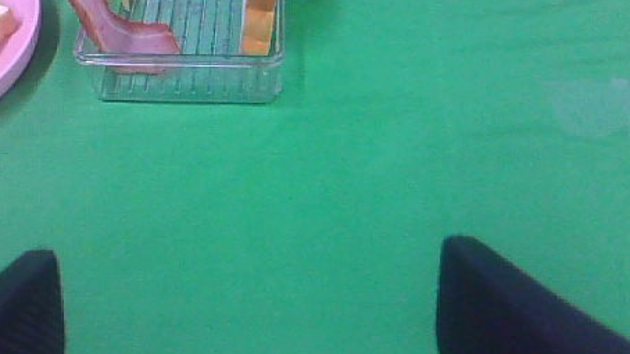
the bacon at column 113, row 32 fingertip range (inches) = 15.3
